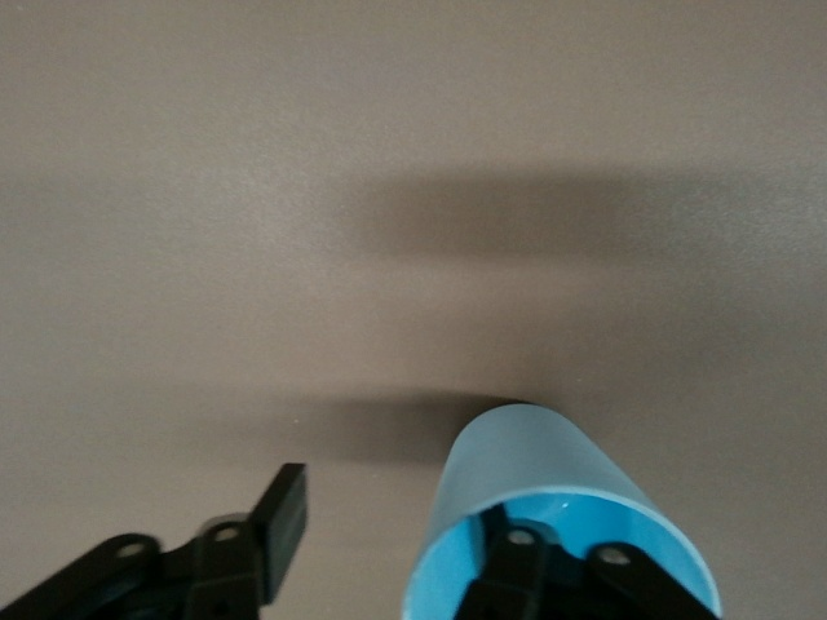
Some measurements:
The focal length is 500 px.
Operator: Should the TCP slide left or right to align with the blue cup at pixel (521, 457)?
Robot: That's right.
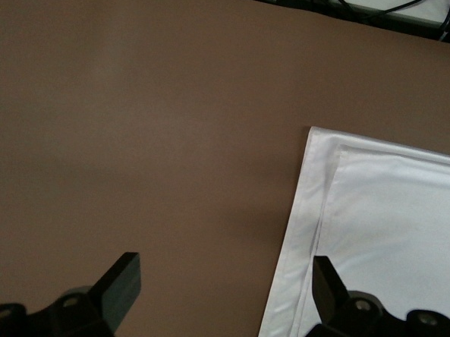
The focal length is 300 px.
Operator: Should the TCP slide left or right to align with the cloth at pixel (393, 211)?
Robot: That's right.
